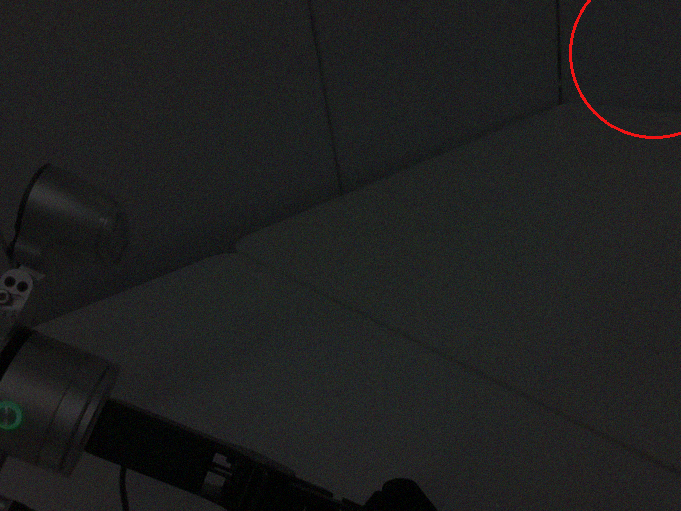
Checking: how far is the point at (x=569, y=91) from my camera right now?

112.3 cm

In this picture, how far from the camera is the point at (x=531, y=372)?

55.1 cm

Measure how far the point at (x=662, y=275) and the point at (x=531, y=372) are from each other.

17.5 cm

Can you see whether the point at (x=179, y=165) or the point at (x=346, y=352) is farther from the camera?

the point at (x=179, y=165)

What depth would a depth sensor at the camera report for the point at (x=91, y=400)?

35.9 cm

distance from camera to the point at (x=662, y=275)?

64.5 cm

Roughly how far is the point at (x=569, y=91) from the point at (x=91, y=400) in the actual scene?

93.8 cm

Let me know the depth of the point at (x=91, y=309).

77.5 cm

